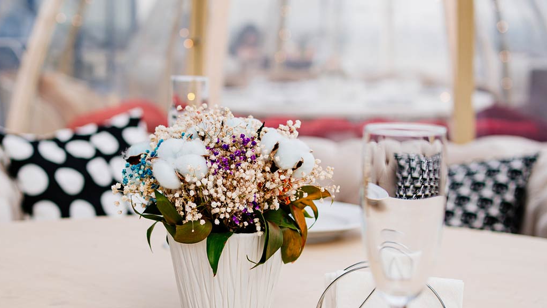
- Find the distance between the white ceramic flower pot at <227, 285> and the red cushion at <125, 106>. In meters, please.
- Approximately 2.55 m
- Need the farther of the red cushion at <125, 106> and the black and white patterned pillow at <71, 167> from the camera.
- The red cushion
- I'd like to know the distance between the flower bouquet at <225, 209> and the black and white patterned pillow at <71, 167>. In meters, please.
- Approximately 1.25 m
